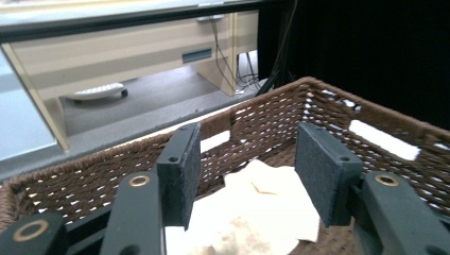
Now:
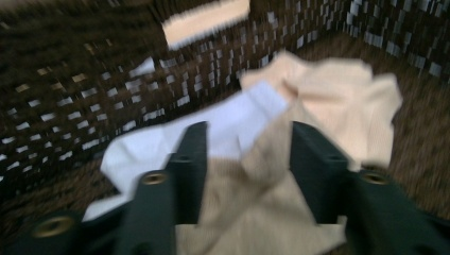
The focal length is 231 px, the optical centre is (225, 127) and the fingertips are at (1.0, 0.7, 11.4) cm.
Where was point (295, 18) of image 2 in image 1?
[261, 140]
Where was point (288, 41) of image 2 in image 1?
[258, 153]
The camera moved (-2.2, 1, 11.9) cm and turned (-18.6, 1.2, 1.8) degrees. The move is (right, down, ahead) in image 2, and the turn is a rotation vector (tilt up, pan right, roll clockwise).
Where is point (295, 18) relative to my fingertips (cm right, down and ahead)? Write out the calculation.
In image 1: (261, 140)
Lens distortion: small
Without the rotation = (261, 140) rotated by (18.6, -1.2, -1.8) degrees = (256, 62)
Shift in y = 62 - 18 = 44 px
Pixels from centre = 62 - 127 = -65 px
Depth = (focal length * move down - pixels from centre * move ahead) / shift = (231 * 1 - (-65) * 11.9) / 44 = (231 - (-773.5)) / 44 = 1004.5 / 44 = 22.8 cm
Right of the camera ≈ 7.0 cm
Down from the camera ≈ -10.8 cm
From the fingertips = (right, down, depth) - fingertips = (7.0, -10.8, 22.8) - (1.0, 0.7, 11.4) = (6.0, -11.5, 11.4) cm
Would the fingertips close on that exact spot? no
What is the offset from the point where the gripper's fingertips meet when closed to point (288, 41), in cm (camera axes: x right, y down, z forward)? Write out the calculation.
In image 1: (258, 153)
Lens distortion: small
Without the rotation = (258, 153) rotated by (18.6, -1.2, -1.8) degrees = (253, 76)
Shift in x = 253 - 288 = -35 px
Pixels from centre = 253 - 225 = 28 px
Depth = (focal length * move right - pixels from centre * move ahead) / shift = (231 * (-2.2) - 28 * 11.9) / (-35) = (-508.2 - 333.2) / (-35) = -841.4 / (-35) = 24.0 cm
Right of the camera = (x - centre x) * depth / focal length = (288 - 225) * 24.0 / 231 = 6.5 cm
Down from the camera = (y - centre y) * depth / focal length = (41 - 127) * 24.0 / 231 = -8.9 cm
From the fingertips = (right, down, depth) - fingertips = (6.5, -8.9, 24.0) - (1.0, 0.7, 11.4) = (5.5, -9.6, 12.6) cm
Would the fingertips close on that exact spot? no
